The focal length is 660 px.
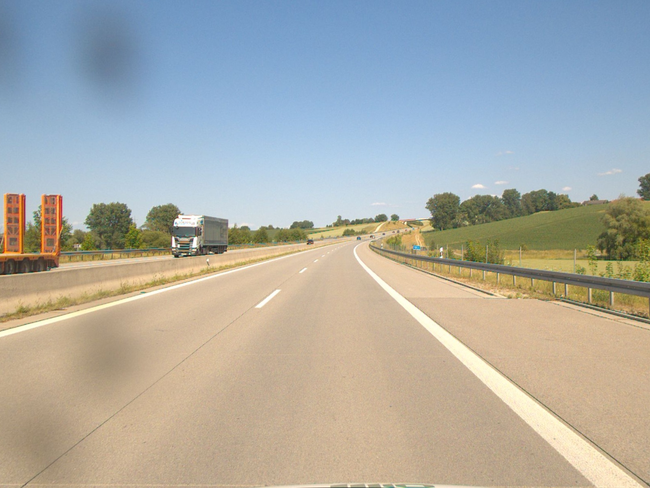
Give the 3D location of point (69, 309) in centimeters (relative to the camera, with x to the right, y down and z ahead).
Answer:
(-589, 144, 1534)

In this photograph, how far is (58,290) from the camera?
15.9 m

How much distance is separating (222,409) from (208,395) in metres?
0.63

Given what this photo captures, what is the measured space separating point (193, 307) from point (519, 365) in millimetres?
9322

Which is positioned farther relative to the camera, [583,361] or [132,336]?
[132,336]

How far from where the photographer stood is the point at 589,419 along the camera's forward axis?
579cm

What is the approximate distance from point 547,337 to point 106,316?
8699mm

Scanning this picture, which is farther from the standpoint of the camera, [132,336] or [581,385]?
[132,336]

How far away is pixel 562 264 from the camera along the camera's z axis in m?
23.0

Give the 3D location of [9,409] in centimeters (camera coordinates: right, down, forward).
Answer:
(-290, 145, 615)

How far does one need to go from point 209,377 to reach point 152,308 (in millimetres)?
8467

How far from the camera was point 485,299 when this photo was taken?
18.5 m

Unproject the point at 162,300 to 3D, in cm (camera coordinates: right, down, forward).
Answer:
(-435, 143, 1775)

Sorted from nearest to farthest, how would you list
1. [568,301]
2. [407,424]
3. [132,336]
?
[407,424], [132,336], [568,301]

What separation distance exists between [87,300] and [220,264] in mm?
20600

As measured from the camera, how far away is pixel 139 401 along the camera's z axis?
21.2ft

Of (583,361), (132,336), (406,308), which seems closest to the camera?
(583,361)

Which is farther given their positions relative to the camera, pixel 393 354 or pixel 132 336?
pixel 132 336

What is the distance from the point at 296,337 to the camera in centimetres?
1092

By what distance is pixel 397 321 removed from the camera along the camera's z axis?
13.3m

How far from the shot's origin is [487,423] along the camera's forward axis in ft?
18.5

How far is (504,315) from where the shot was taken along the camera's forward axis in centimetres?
1438

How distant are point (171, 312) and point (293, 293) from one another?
5.86 meters
